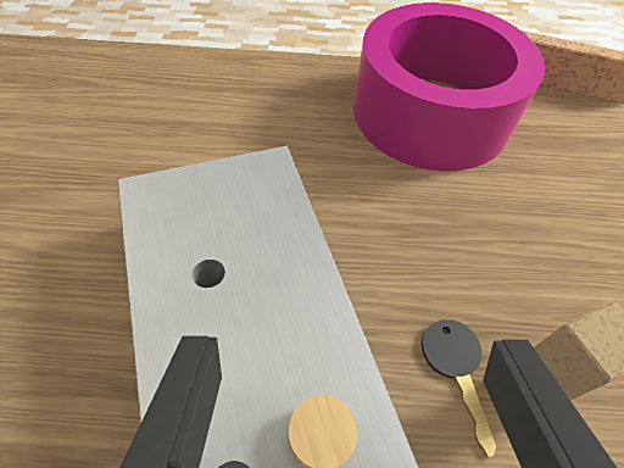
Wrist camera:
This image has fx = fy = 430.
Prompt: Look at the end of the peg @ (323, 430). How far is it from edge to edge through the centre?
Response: 22 millimetres

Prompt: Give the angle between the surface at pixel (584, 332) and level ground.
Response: 1 degree

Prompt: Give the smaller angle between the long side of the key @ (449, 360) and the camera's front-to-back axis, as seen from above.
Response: 22 degrees

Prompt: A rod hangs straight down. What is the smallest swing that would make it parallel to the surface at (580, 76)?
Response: 0 degrees

